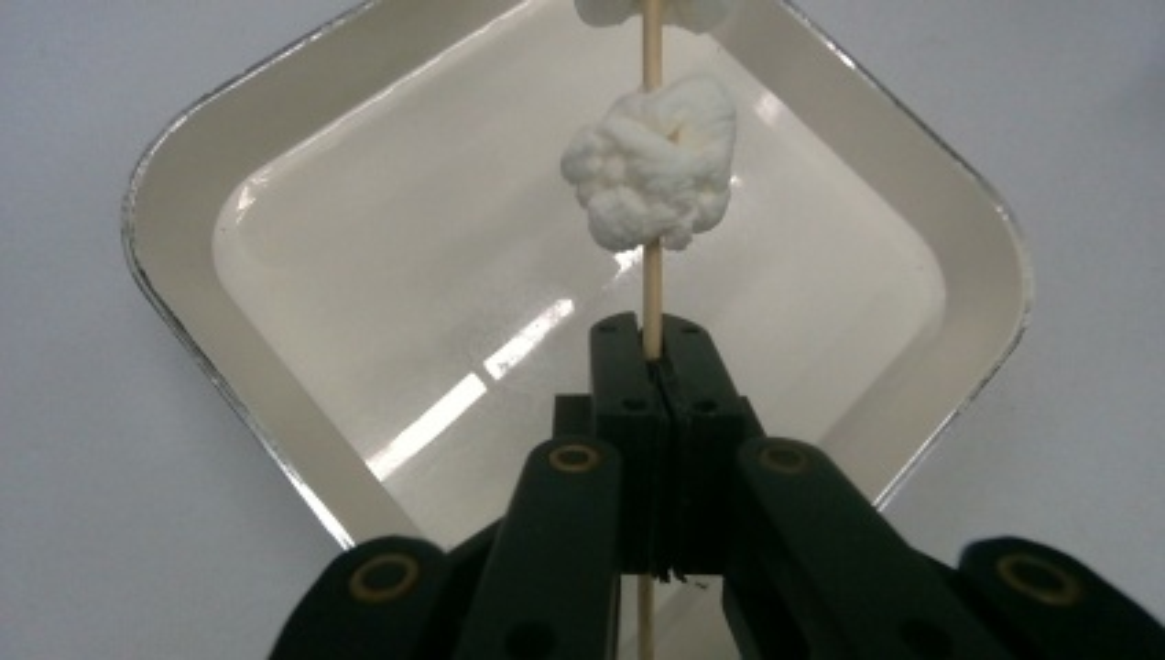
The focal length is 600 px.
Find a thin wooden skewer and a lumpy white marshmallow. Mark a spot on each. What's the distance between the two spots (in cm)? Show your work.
Thin wooden skewer: pixel (655, 270), depth: about 9.5 cm
Lumpy white marshmallow: pixel (655, 163), depth: about 8.5 cm
Offset across the image: about 1.4 cm
Depth offset = 9.5 - 8.5 = 1.0 cm
Straight-line distance = sqrt(offset across the image^2 + depth offset^2) = sqrt(1.4^2 + 1.0^2) = 1.7 cm
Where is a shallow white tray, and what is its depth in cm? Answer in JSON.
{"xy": [193, 235], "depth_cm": 12.3}
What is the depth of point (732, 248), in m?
0.141
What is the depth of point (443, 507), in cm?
11.9
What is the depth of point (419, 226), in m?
0.134
